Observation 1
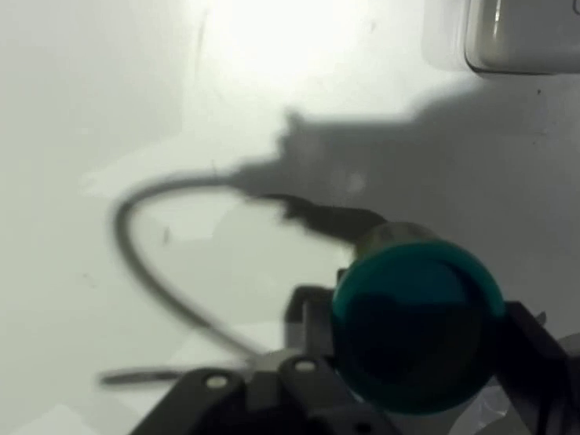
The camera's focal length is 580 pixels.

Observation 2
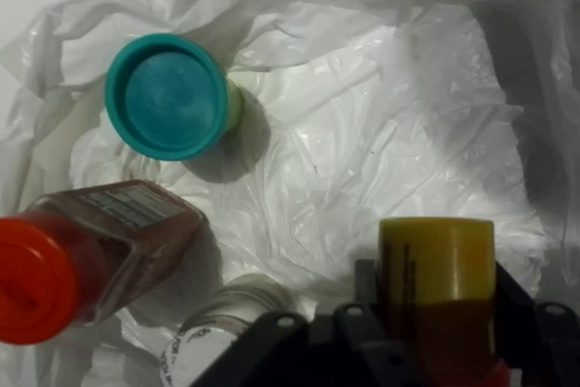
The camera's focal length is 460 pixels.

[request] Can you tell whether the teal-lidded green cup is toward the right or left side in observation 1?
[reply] right
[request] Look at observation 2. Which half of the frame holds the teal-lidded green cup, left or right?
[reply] left
